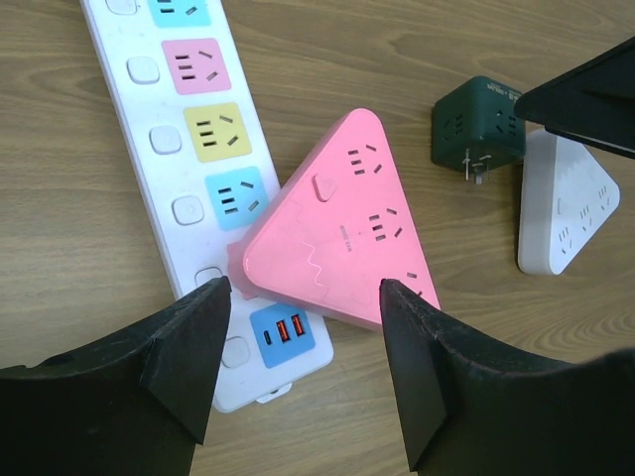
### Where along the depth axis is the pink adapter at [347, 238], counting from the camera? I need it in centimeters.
Roughly 22 centimeters.

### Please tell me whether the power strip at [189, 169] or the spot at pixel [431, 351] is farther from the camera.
My answer is the power strip at [189, 169].

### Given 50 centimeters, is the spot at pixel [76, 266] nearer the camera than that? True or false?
true

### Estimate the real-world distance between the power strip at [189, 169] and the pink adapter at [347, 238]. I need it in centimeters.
Just about 10 centimeters.

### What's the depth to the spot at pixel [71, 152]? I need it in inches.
Maybe 9 inches.

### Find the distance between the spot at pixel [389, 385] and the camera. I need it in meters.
0.29 meters, roughly.

